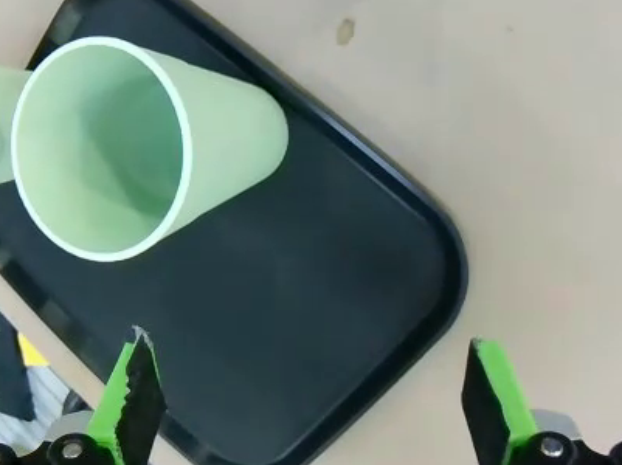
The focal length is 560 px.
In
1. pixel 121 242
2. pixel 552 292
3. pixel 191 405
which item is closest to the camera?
pixel 121 242

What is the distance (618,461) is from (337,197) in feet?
0.851

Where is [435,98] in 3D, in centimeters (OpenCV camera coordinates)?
(7.4, -7.9, 32.2)

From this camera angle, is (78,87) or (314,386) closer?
(78,87)

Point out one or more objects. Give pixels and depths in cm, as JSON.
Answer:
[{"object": "tray", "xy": [317, 327], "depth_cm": 36.2}]

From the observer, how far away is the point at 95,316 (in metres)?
0.407

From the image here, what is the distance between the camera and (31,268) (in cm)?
41.5

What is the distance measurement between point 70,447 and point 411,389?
28.9 cm

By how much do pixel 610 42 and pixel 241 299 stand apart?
0.287 meters

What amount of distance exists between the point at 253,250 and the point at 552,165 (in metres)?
0.195

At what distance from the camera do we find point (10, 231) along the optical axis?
0.414 metres

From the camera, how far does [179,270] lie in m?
0.379

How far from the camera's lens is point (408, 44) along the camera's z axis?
0.319 meters

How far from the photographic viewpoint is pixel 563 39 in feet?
0.970

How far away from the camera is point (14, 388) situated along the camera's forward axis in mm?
630

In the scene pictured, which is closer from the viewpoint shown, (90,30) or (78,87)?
(78,87)

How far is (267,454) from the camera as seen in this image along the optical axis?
1.286ft

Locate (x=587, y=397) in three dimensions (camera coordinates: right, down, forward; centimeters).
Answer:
(18.3, 11.2, 33.4)
